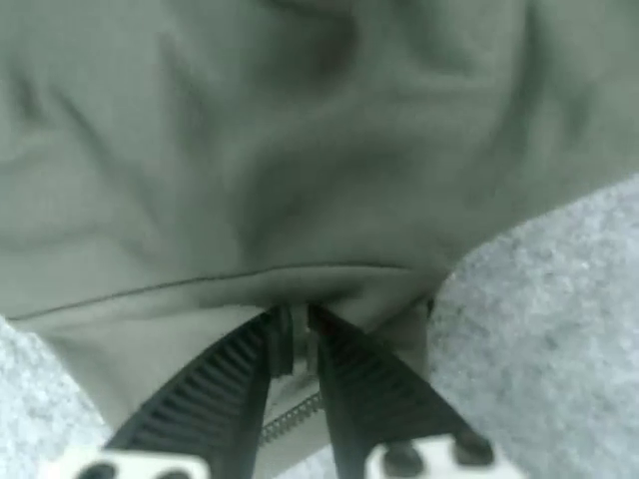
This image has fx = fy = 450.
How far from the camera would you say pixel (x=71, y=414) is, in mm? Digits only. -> 158
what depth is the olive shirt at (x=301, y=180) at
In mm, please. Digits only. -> 128
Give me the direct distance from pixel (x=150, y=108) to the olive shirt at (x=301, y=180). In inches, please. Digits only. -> 1.8
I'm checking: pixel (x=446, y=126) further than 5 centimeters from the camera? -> yes
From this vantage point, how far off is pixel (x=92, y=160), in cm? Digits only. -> 13.2
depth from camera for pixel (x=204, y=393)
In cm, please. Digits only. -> 9.5
